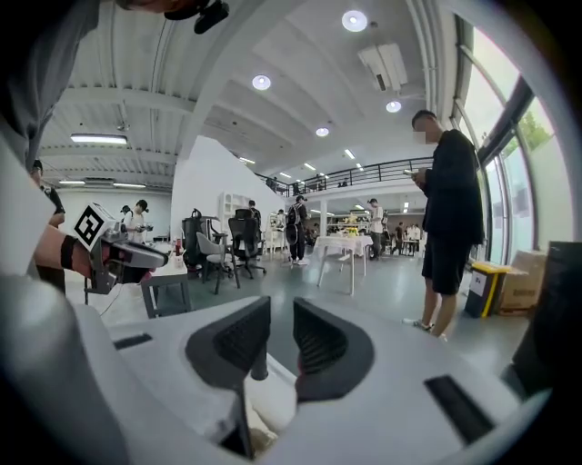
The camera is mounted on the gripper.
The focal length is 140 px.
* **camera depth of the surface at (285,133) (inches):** 238.0
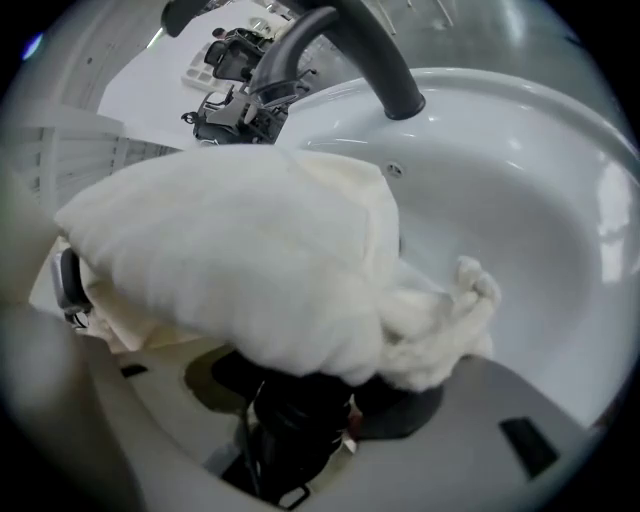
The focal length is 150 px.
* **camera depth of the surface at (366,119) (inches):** 5.5
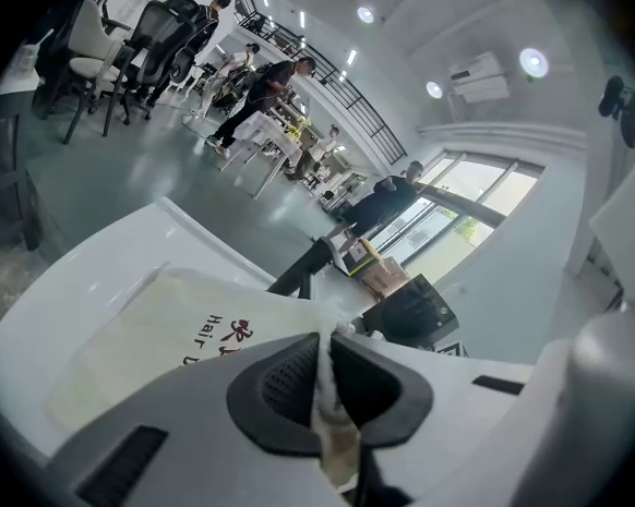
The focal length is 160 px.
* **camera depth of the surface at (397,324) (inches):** 56.2
